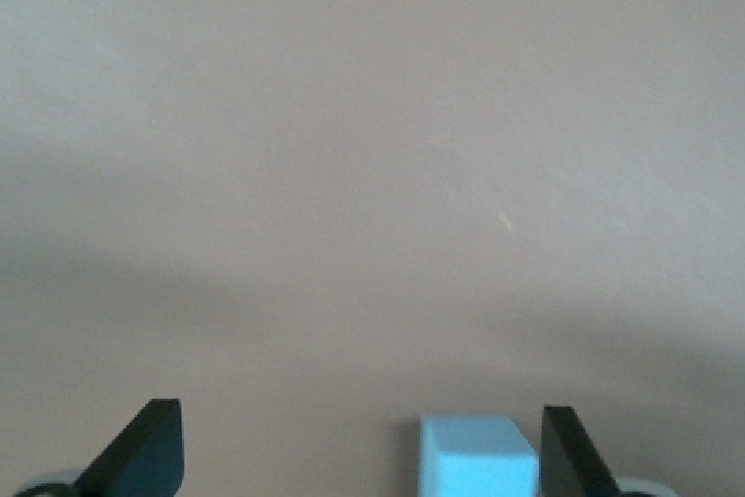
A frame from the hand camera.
Operator: Camera frame question: should the TCP go up or down to point at the block located at (x=480, y=482)? Reply in plain English.
Robot: Down, in the image.
Operator: how far sideways is the block located at (x=480, y=482) from the tool tip
No need to be exact. Reply in plain English.
Robot: 6 cm to the right or so.
Operator: Along the approach axis, how far is the block located at (x=480, y=482) ahead of the jaws? No need to be exact. Reply in plain English.
Robot: About 18 cm along the axis.
